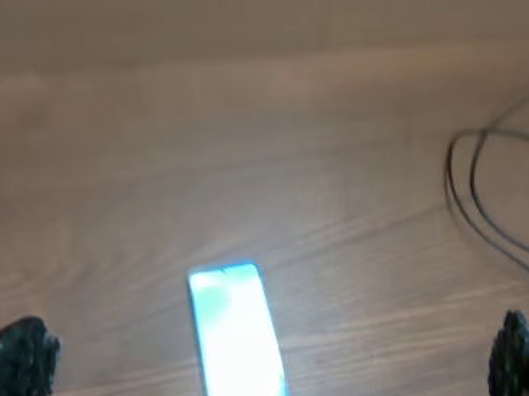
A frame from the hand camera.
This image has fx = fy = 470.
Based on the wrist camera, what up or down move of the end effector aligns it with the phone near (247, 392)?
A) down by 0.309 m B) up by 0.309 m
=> A
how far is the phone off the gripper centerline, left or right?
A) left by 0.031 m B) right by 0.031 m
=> A
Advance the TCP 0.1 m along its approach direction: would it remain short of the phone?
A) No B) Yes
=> B
